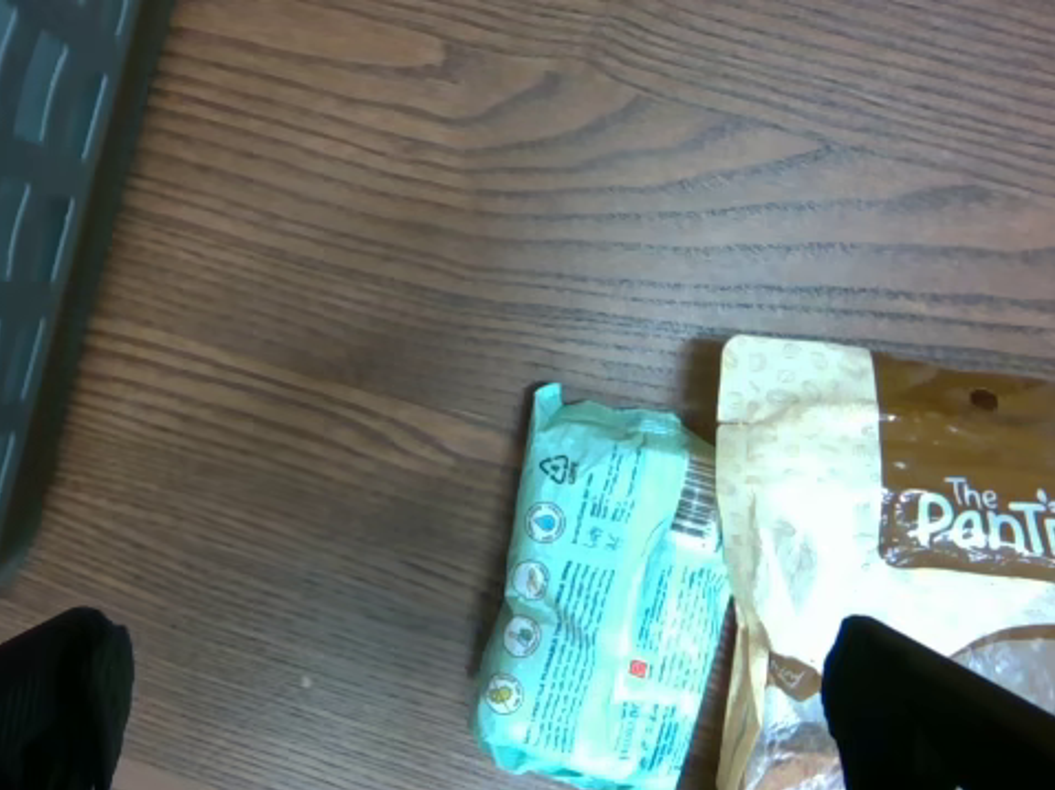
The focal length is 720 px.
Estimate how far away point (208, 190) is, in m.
0.250
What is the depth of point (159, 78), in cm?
24.7
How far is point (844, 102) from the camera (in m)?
0.233
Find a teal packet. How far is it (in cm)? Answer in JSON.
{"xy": [608, 595], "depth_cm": 22.6}
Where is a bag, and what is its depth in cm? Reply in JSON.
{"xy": [994, 485], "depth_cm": 19.2}
